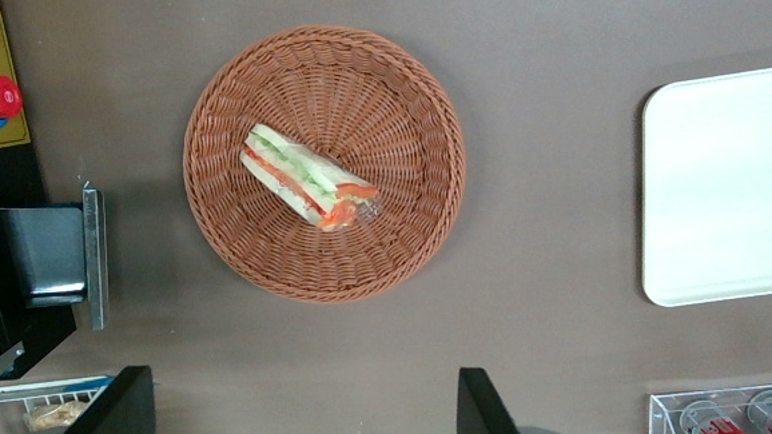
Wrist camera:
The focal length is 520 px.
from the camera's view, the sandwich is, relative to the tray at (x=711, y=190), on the left.
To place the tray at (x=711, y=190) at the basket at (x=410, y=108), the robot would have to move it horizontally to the left in the image.
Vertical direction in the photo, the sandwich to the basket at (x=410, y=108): up.
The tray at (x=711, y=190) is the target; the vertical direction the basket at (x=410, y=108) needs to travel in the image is down.
